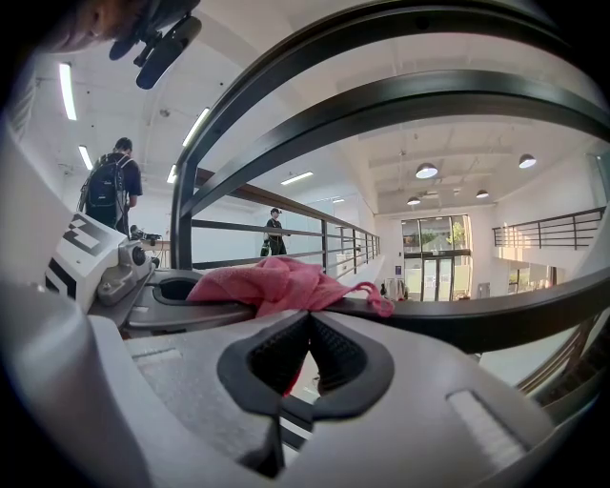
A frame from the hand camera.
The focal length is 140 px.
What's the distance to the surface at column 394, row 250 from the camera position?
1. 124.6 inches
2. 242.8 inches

2

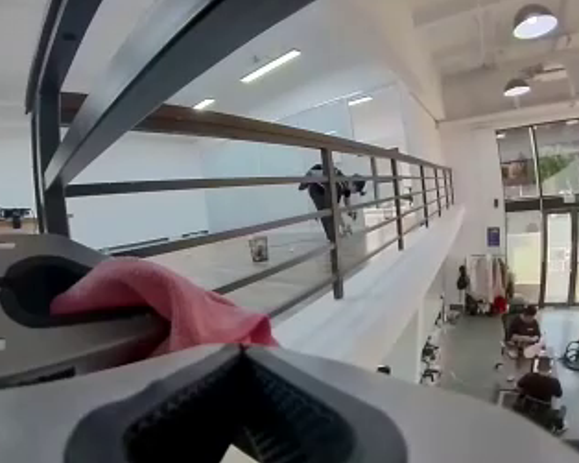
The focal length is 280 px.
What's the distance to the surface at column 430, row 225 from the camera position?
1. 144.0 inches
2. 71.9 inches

1

